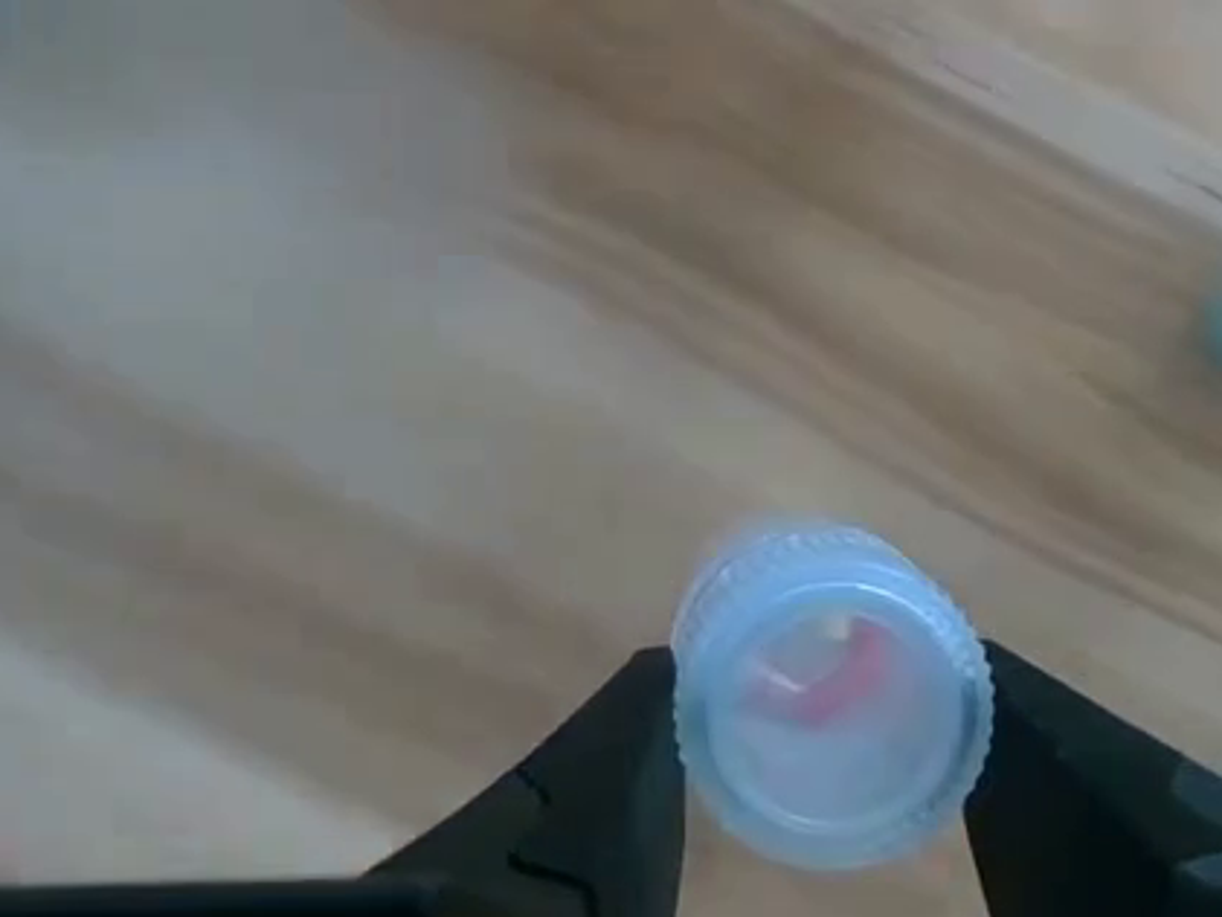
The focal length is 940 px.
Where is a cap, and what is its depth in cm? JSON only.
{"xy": [837, 686], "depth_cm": 9.5}
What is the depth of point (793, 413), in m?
0.17
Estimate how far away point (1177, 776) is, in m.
0.07
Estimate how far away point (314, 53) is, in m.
0.16
